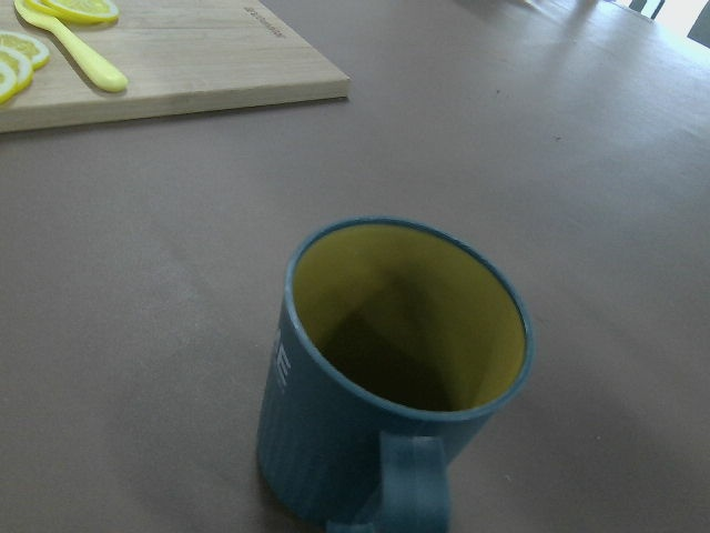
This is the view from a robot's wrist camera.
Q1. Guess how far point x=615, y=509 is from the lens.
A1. around 23.8 cm

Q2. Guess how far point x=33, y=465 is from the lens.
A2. around 19.1 cm

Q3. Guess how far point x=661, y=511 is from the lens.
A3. around 24.3 cm

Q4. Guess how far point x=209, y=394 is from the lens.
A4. around 22.9 cm

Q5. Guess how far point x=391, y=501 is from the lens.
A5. around 12.5 cm

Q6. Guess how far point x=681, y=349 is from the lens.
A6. around 33.4 cm

